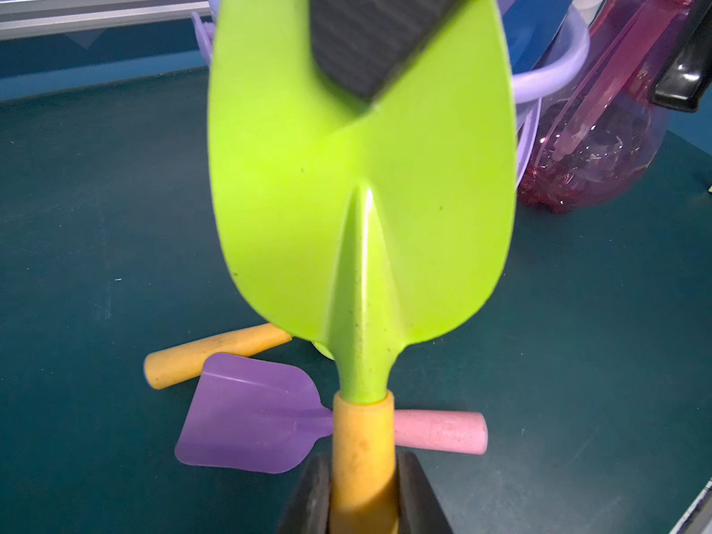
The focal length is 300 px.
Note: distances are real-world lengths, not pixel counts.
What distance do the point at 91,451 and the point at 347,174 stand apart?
249mm

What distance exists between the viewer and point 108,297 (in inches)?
9.95

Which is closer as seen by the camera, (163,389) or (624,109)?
(163,389)

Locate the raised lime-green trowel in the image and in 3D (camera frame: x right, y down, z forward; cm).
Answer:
[360,207], at (0.1, -1.3, 7.1)

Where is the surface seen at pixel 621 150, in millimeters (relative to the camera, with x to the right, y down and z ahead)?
(240, -97, 268)

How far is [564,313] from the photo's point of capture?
27.1cm

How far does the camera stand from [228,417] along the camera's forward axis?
19.8 cm

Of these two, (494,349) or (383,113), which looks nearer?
(383,113)

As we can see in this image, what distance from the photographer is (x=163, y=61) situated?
441mm

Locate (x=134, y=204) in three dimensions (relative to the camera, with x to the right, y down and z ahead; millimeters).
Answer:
(-219, -57, 309)

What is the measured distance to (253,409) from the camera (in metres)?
0.203

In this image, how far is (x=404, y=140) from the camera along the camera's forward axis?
6.5 centimetres

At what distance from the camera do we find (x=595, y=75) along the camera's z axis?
0.259m

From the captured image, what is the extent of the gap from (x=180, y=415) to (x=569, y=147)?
1.293 feet

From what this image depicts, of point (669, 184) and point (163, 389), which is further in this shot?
point (669, 184)

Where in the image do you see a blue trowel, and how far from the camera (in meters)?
(531, 41), 0.184 meters

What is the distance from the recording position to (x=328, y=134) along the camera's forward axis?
0.218 feet

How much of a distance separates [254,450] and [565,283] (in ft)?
1.010

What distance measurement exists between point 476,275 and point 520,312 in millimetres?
234

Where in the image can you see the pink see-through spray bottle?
[591, 152]
